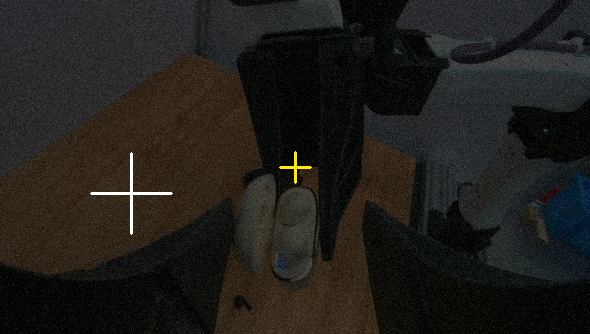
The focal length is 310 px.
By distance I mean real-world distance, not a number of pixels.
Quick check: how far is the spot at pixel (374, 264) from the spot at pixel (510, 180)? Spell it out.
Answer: forty-three centimetres
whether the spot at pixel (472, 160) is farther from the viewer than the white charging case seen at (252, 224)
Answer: yes
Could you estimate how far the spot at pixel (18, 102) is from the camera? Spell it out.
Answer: forty-eight centimetres
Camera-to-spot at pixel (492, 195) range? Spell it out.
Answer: forty-eight centimetres
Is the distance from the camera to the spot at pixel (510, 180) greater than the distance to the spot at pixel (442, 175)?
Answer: no
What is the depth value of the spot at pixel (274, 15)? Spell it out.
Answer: seventeen centimetres
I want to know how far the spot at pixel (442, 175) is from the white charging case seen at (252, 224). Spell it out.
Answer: eighty-one centimetres
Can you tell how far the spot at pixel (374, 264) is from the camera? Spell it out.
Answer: twelve centimetres
